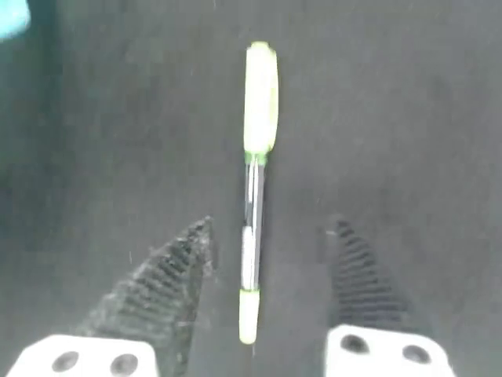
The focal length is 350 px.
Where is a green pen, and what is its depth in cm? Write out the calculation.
Pixel: (256, 196)
Edges: (254, 343), (263, 42)
Apparent span = √((263 − 254)² + (343 − 42)²) = 301 px
Real span ≈ 15.7 cm
Depth = focal length × real span / apparent span = 350 × 15.7 / 301 = 18.3 cm
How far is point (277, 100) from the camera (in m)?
0.17
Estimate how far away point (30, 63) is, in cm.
15.7
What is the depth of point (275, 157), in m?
0.18
